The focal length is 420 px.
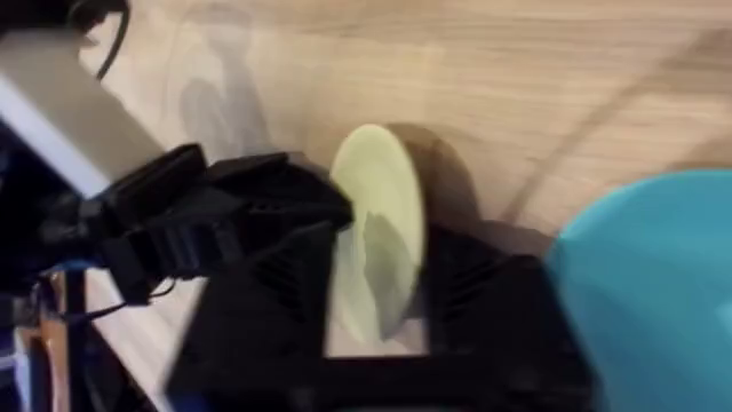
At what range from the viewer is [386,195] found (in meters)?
0.218

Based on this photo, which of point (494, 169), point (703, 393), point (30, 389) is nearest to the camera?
point (703, 393)

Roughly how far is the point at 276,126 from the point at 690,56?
9.46 inches

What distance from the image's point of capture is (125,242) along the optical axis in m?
0.216

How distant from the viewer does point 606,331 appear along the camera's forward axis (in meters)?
0.169

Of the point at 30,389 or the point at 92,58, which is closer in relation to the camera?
the point at 92,58

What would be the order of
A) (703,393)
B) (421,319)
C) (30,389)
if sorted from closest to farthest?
1. (703,393)
2. (421,319)
3. (30,389)

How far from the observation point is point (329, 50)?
261 millimetres

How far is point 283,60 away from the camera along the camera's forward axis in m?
0.292

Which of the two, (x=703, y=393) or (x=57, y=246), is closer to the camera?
(x=703, y=393)

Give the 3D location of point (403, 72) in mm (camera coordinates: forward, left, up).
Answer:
(227, -17, 69)

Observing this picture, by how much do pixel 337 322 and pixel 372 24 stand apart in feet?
0.624

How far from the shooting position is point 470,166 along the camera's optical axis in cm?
20.7

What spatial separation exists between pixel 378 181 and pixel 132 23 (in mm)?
387

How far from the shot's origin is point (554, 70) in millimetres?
177

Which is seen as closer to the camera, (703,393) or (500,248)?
(703,393)

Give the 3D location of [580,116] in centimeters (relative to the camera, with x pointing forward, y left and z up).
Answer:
(17.2, -8.6, 3.5)

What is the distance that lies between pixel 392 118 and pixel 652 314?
0.151 metres

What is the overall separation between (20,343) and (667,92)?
1.688 meters

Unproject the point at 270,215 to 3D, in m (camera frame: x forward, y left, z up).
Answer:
(0.228, 0.055, -0.009)

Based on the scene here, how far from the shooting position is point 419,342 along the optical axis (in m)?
0.240

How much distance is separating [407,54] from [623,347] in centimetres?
16.9

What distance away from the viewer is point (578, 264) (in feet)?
0.567
